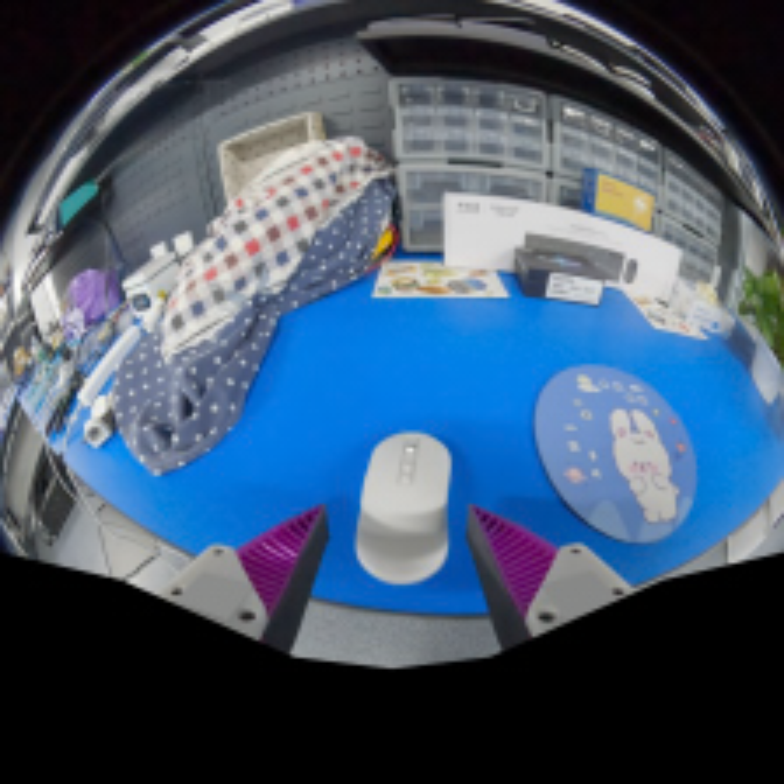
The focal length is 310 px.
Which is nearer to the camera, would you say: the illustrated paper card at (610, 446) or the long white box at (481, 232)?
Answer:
illustrated paper card
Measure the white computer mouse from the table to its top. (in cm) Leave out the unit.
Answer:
2.8
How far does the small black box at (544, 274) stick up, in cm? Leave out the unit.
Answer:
5.4
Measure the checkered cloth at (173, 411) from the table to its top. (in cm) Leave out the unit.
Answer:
12.8
